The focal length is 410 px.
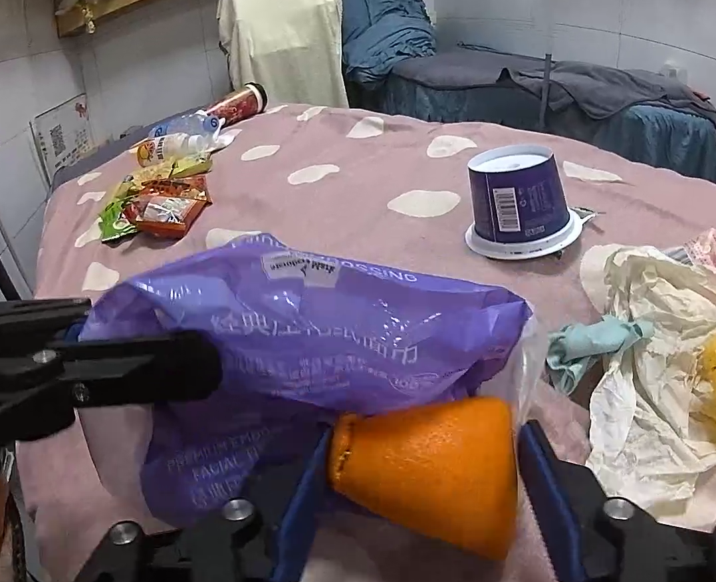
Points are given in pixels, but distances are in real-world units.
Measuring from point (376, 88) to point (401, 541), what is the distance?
1.96m

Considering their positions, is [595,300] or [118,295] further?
[595,300]

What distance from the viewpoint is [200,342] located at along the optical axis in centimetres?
10.0

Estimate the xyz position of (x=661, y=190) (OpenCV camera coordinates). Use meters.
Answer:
(0.299, -0.112, 0.323)

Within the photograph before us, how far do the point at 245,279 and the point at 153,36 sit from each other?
2.22 meters

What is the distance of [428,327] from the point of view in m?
0.11

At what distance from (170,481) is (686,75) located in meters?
1.64

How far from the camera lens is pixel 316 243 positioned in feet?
1.17

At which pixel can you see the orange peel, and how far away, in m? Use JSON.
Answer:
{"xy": [441, 473], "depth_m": 0.095}

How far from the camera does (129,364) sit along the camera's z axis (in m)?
0.09

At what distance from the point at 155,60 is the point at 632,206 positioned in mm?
2180

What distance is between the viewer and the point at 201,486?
10.9cm

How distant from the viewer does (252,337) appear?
10.2cm

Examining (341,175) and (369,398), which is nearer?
(369,398)

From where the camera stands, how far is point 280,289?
10.8 centimetres

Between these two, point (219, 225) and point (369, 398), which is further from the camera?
point (219, 225)

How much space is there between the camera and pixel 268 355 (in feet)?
0.34

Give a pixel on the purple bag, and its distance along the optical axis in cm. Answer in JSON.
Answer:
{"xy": [314, 333], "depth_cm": 10.5}

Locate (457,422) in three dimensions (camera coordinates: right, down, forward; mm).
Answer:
(26, 35, 104)
